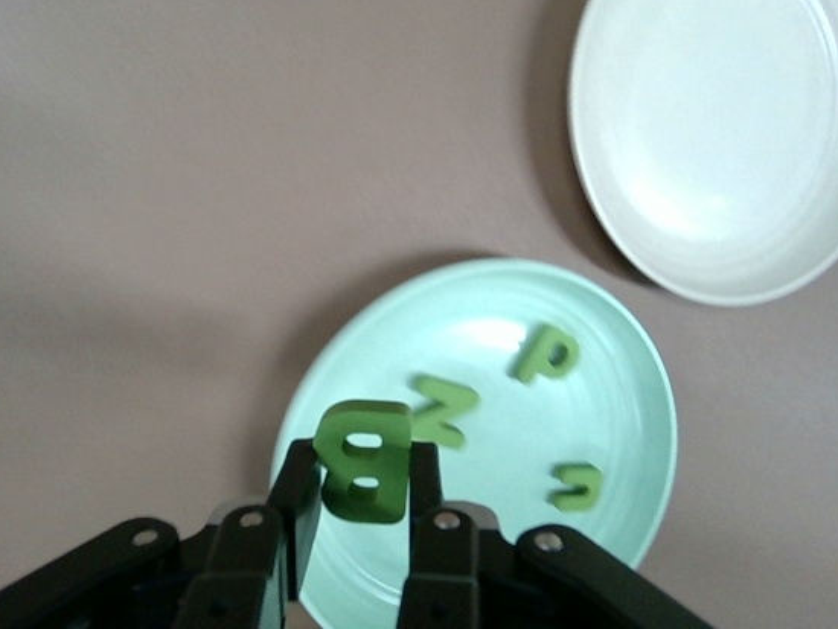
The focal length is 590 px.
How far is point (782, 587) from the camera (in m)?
0.363
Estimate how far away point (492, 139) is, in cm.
27.5
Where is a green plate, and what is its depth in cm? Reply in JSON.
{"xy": [462, 323], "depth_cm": 27.5}
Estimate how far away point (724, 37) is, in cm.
29.8
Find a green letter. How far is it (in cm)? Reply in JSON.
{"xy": [363, 491], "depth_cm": 14.6}
